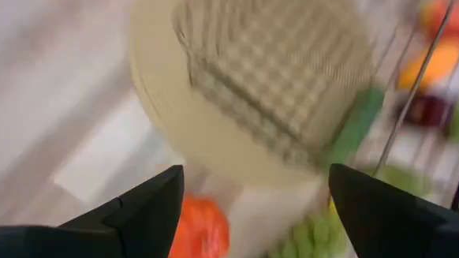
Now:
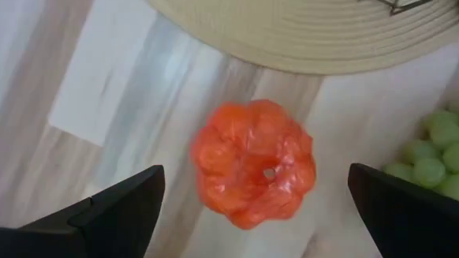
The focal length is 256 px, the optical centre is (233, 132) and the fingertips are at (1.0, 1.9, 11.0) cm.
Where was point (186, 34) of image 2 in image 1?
[167, 142]
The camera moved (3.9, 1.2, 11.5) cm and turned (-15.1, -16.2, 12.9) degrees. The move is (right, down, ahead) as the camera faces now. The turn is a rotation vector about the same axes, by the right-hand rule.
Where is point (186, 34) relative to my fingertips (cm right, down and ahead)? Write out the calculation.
Same point in image 1: (167, 142)
Lens distortion: small
With the camera's turn undone = (167, 142) rotated by (15.1, 16.2, -12.9) degrees = (236, 81)
Disparity in x = 236 - 186 = 50 px
Pixels from centre = 236 - 233 = 3 px
Depth = (focal length * move right - pixels from centre * move ahead) / disparity = (256 * 3.9 - 3 * 11.5) / 50 = (998.4 - 34.5) / 50 = 963.9 / 50 = 19.3 cm
Right of the camera = (x - centre x) * depth / focal length = (186 - 233) * 19.3 / 256 = -3.5 cm
Down from the camera = (y - centre y) * depth / focal length = (34 - 132) * 19.3 / 256 = -7.4 cm
Offset = (right, down, depth) - fingertips = (-3.5, -7.4, 19.3) - (1.0, 1.9, 11.0) = (-4.5, -9.3, 8.3) cm
Between the fingers? no
